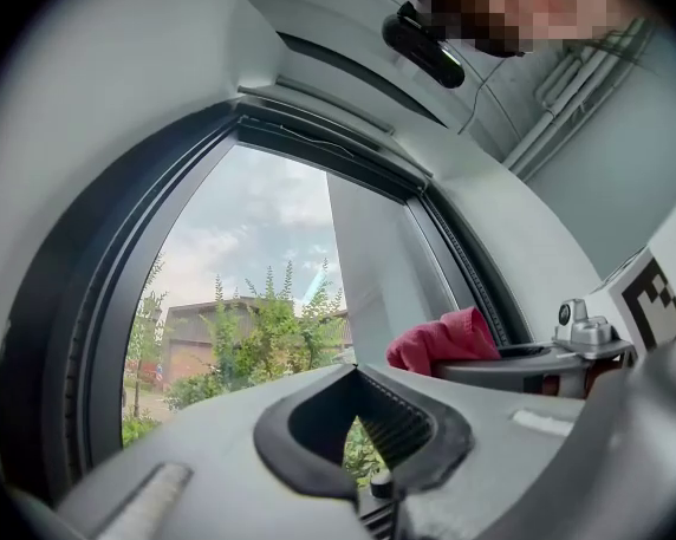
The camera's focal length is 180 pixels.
measured depth of the cloth at (440, 339) (cm): 11.8
the cloth at (440, 339) distance from point (356, 401) (cm): 7.7
point (378, 275) camera range (cm): 90.0
farther object (point (401, 234) | point (343, 386)): point (401, 234)
deeper of point (499, 157) and point (356, 401): point (499, 157)
point (424, 431) depth value (cm): 4.6
camera-to-point (296, 396) distance (cm): 6.8
